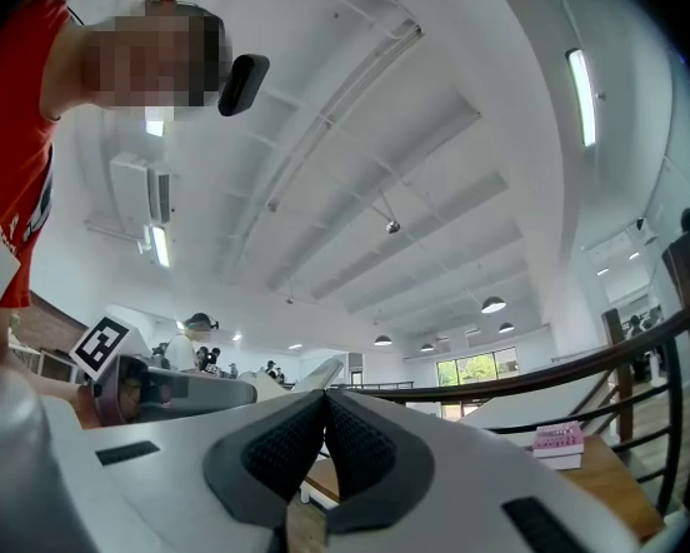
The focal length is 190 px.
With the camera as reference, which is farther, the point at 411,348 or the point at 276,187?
the point at 411,348

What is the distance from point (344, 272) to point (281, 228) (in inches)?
85.74

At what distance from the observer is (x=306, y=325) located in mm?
5576

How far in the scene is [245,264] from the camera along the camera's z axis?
13.788ft

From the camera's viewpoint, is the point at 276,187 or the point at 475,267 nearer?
the point at 276,187

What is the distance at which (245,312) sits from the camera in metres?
4.783

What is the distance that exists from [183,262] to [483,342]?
32.946 ft

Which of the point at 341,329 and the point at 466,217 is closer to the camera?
the point at 466,217

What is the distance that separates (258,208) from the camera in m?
2.741

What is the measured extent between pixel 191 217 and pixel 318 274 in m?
3.256

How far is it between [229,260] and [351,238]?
279.9cm

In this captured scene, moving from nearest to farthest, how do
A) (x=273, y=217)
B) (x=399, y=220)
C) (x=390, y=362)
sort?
(x=273, y=217) < (x=399, y=220) < (x=390, y=362)

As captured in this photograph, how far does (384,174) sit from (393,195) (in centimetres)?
48.1

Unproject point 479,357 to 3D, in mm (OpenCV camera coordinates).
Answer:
(5412, 3083, 6323)

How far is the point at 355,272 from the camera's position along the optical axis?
4875 millimetres

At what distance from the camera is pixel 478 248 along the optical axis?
414.8cm

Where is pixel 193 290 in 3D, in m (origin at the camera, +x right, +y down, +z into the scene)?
(-4.084, 0.327, 4.163)

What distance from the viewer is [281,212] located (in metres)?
3.092

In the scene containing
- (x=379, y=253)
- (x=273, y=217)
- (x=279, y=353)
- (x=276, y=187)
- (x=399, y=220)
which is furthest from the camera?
(x=279, y=353)

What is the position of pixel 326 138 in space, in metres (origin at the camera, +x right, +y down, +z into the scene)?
(-0.187, -1.654, 1.994)

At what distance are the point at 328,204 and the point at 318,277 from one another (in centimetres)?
243.5

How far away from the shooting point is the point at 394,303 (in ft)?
20.400

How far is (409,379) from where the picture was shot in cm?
663.6
